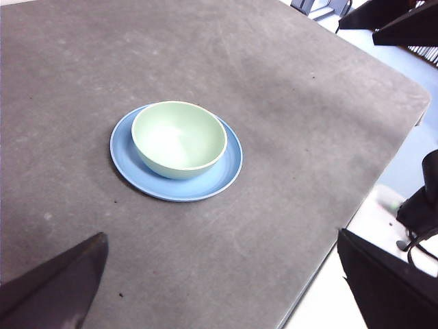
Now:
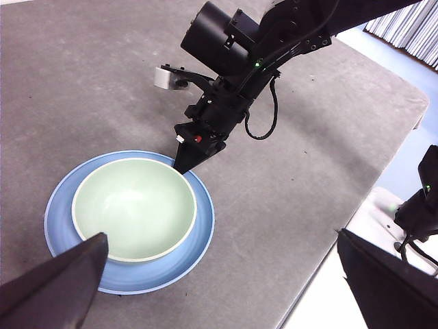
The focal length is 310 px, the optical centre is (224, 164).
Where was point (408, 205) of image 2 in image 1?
[410, 203]
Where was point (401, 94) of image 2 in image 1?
[403, 91]
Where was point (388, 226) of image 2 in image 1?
[390, 224]
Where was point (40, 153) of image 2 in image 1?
[41, 154]
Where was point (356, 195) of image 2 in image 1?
[358, 193]
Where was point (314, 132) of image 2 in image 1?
[315, 130]
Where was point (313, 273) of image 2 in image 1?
[315, 272]
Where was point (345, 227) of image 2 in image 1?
[346, 226]
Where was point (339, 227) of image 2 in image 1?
[341, 226]
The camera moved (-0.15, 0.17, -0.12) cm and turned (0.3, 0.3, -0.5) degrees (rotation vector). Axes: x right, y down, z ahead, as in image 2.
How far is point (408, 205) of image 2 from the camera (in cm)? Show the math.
In image 1: (410, 203)
Lens distortion: small
Corrected for the turn = (410, 203) rotated by (-0.3, -0.3, 0.5) degrees = (408, 206)
Shift in y = 206 − 205 = 1 px, too small to triangulate
Estimated depth ≈ 49.5 cm
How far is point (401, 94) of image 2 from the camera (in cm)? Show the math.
In image 1: (403, 91)
Lens distortion: small
Corrected for the turn = (403, 91) rotated by (-0.3, -0.3, 0.5) degrees = (401, 94)
Shift in x = 401 − 401 = 0 px, too small to triangulate
Estimated depth ≈ 81.8 cm
